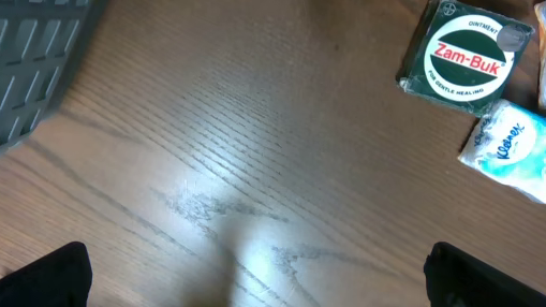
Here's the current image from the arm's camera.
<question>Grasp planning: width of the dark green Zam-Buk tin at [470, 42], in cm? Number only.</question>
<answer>6.4</answer>
